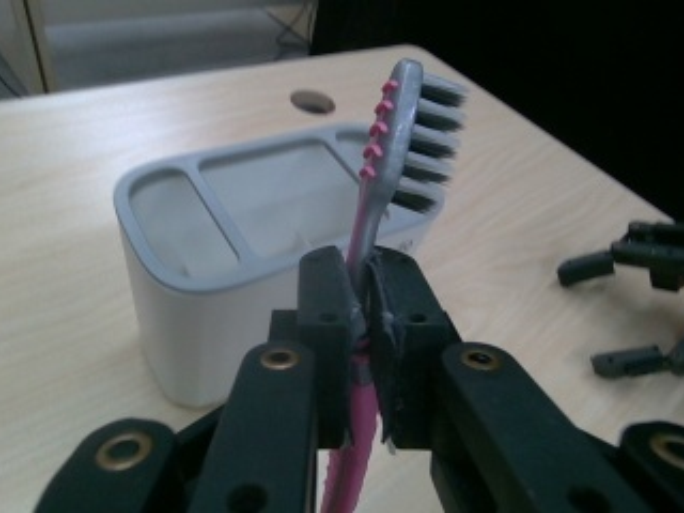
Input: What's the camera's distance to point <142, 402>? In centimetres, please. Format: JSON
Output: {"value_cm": 24.0}
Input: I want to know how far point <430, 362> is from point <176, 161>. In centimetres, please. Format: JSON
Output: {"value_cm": 16.6}
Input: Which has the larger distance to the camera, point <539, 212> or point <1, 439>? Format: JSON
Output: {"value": "point <539, 212>"}
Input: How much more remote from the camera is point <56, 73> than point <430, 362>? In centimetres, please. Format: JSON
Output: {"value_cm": 134.7}
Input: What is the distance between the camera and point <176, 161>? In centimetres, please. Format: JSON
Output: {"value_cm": 20.4}
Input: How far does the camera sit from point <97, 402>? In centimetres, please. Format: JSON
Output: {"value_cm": 23.4}
